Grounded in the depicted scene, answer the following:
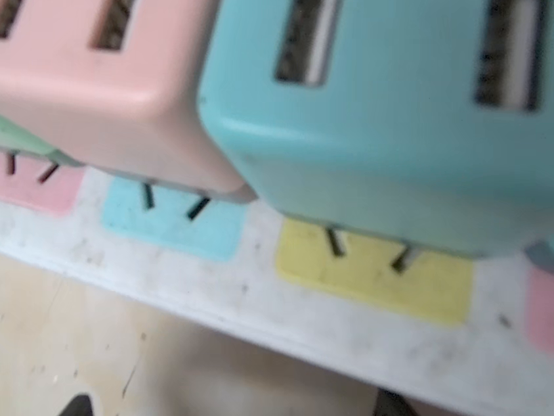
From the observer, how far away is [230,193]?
8.7 centimetres

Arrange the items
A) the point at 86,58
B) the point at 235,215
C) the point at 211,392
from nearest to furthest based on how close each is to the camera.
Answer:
1. the point at 86,58
2. the point at 235,215
3. the point at 211,392

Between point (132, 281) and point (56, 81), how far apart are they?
0.05m

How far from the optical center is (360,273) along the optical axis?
0.09m

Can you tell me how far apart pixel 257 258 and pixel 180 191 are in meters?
0.02

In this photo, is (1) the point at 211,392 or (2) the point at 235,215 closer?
(2) the point at 235,215

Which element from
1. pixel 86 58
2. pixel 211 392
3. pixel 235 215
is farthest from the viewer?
pixel 211 392

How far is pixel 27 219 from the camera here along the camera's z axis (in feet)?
0.34

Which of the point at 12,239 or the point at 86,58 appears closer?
the point at 86,58

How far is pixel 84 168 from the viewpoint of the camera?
10.4 cm

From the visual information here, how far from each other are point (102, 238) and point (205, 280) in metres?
0.03

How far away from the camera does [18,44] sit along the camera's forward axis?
61 mm

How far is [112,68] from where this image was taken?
58 mm

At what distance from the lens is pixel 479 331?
0.266ft

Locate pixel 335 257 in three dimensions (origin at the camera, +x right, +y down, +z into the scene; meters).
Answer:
(0.011, 0.008, 0.087)

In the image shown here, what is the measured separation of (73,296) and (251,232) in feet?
0.22

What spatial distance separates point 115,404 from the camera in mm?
117

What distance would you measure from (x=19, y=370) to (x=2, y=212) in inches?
1.87

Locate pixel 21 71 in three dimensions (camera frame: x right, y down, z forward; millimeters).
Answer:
(-38, -19, 60)

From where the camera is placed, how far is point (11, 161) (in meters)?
0.11

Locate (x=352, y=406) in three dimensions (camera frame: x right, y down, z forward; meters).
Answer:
(0.017, 0.042, 0.108)

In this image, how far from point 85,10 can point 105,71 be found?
0.43 inches

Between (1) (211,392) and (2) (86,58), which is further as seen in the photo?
(1) (211,392)
